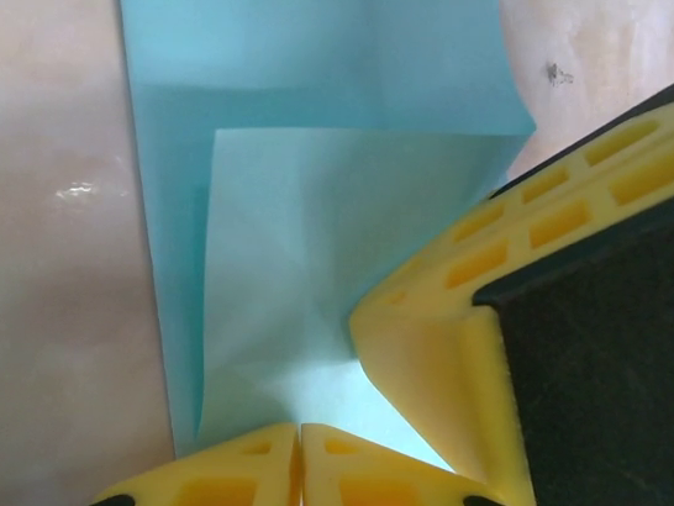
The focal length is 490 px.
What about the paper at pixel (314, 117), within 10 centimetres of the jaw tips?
yes

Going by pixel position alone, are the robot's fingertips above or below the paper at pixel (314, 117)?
below

